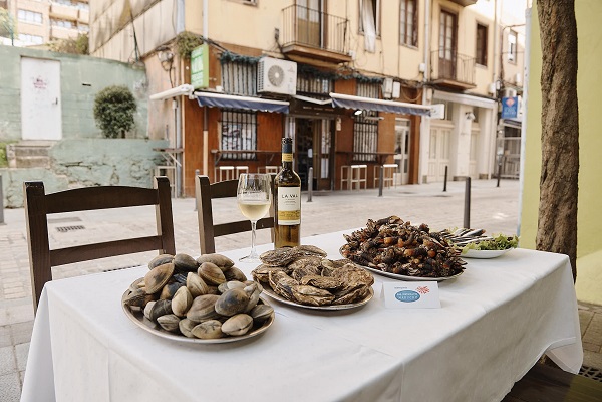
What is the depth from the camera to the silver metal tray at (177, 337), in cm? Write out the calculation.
Edge pixels: (125, 313), (271, 325)
Actual size parallel to the image plane ≈ 26.9 cm
Size in the image = sqrt((271 - 125)^2 + (325 - 313)^2) = 146 px
Focal length ≈ 460 px
Distance from the camera = focal length * actual size / size in the image = 460 * 26.9 / 146 = 84.8 cm
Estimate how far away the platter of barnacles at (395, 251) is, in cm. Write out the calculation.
Edge pixels: (343, 235), (464, 269)
Actual size parallel to the image plane ≈ 35.4 cm
Size in the image = sqrt((464 - 343)^2 + (269 - 235)^2) = 126 px
Distance from the camera = focal length * actual size / size in the image = 460 * 35.4 / 126 = 129.2 cm
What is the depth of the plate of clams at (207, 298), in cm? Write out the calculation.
Edge pixels: (123, 308), (273, 308)
Actual size parallel to the image plane ≈ 28.2 cm
Size in the image = 273 - 123 = 150 px
Distance from the camera = focal length * actual size / size in the image = 460 * 28.2 / 150 = 86.5 cm
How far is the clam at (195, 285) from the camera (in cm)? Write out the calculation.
Edge pixels: (188, 272), (202, 295)
Actual size parallel to the image plane ≈ 5.1 cm
Size in the image = sqrt((202 - 188)^2 + (295 - 272)^2) = 27 px
Distance from the camera = focal length * actual size / size in the image = 460 * 5.1 / 27 = 86.9 cm
